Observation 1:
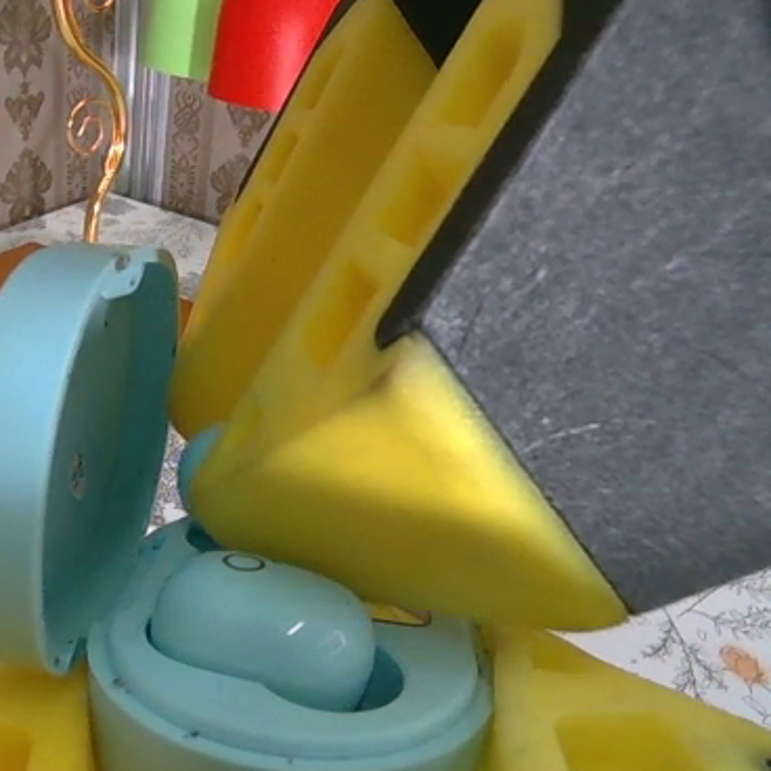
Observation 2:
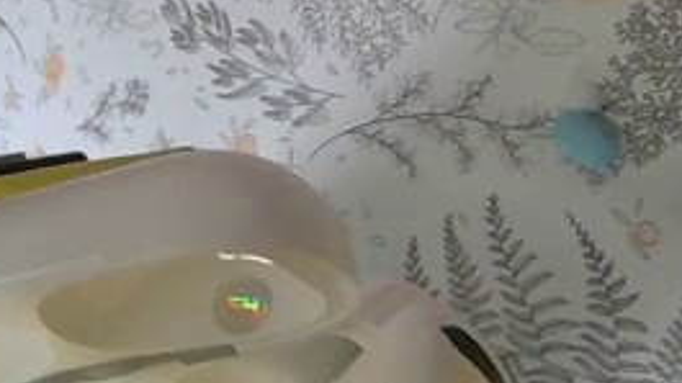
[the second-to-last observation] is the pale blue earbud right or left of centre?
left

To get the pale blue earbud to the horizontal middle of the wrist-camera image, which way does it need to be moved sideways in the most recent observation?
left

